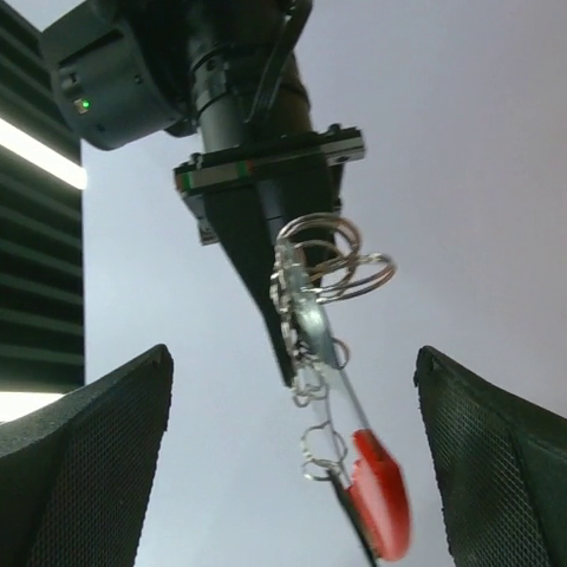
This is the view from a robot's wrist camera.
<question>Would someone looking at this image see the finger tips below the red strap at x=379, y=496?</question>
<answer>no</answer>
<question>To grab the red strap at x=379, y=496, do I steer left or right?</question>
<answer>right</answer>
